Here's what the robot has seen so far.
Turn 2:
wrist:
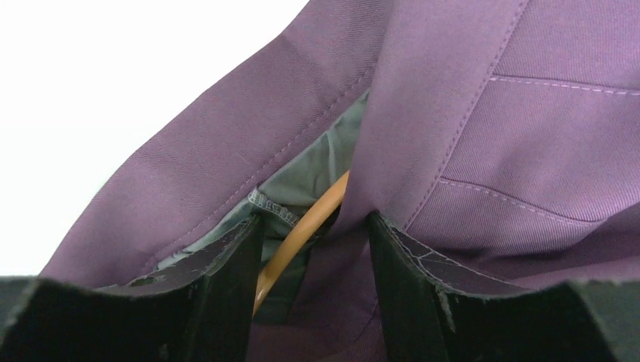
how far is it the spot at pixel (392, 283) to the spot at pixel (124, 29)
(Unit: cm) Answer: 14.9
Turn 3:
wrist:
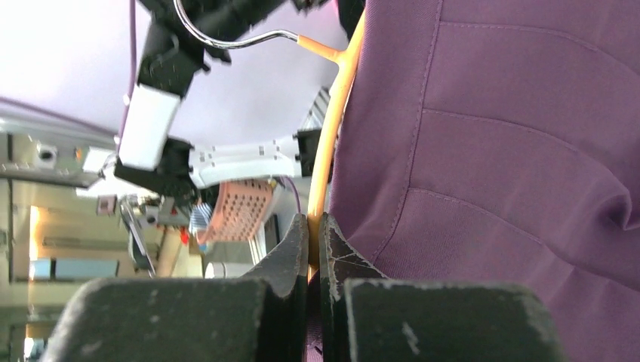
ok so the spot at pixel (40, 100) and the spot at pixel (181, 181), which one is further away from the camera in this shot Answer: spot at pixel (40, 100)
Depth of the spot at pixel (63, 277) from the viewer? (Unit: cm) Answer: 367.8
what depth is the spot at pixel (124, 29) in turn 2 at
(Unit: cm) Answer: 13.9
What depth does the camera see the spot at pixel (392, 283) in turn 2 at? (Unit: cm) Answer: 10.5
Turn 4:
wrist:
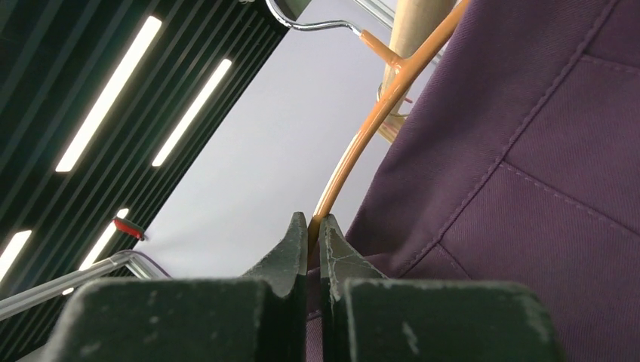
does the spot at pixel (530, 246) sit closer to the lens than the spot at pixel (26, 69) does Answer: Yes.
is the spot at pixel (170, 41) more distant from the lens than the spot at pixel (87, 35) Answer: Yes.
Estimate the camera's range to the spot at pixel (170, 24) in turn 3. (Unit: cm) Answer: 33.1
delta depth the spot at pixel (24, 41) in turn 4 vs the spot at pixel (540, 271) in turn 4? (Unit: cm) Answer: 128.3
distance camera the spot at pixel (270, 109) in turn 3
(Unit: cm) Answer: 87.3
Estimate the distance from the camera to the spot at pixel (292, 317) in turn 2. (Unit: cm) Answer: 15.6
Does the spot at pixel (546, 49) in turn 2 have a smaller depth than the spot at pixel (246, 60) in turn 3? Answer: Yes.
